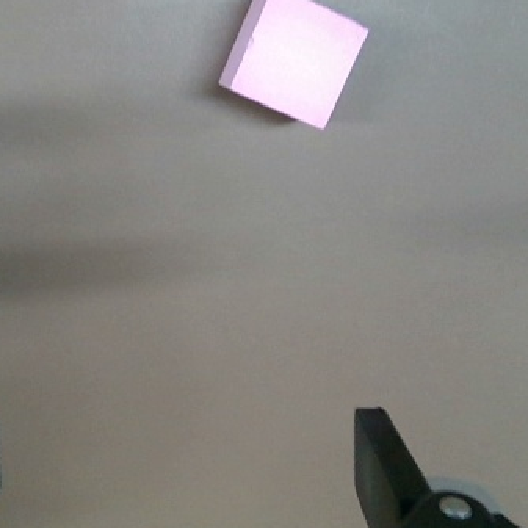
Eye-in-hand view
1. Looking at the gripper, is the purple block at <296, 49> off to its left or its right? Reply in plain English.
My answer: right.
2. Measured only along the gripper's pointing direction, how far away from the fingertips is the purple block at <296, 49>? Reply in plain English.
0.181 meters along the approach axis.
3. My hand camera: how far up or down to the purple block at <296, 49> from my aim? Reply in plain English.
0.120 meters up in the wrist view.
